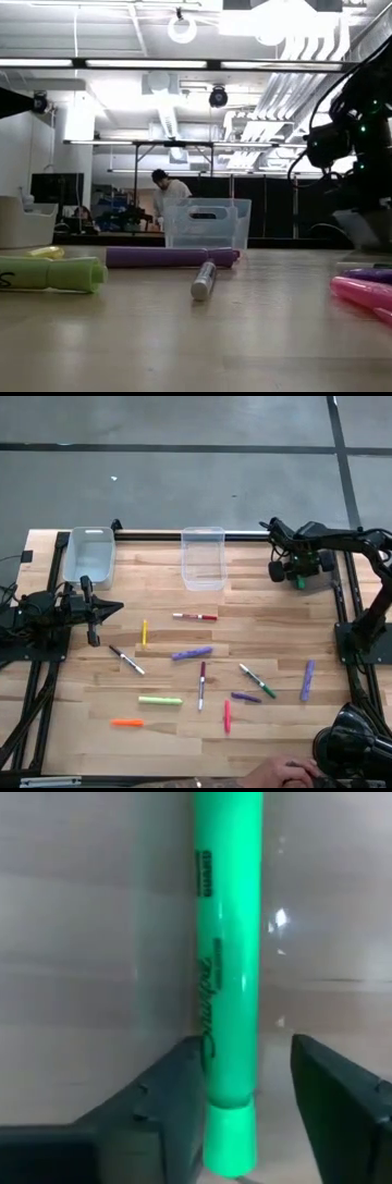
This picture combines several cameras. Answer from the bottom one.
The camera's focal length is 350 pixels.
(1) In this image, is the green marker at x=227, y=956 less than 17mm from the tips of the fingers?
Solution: No.
